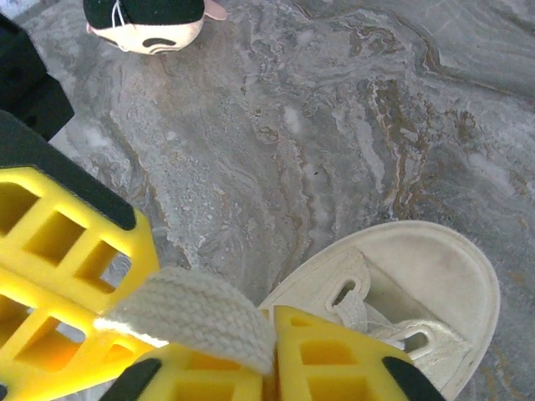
Prompt: Does the TCP fall short of the shoe located at (435, 276) after 0.03 meters along its heading? Reply YES or NO.
Response: YES

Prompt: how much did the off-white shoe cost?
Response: I can't tell its price from the photo.

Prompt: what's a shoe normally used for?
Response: It's worn on the foot to protect it and make walking comfortable.

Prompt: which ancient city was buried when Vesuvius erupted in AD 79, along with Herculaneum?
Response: Pompeii was buried in that eruption.

Prompt: What's the sideways correction so the jaws line up with the shoe located at (435, 276)? Round it.
Response: Right by 0.08 meters

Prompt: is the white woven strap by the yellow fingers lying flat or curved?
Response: It's curved, arching over by the yellow fingers.

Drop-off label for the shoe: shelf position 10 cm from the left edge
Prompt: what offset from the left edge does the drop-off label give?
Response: 10 cm

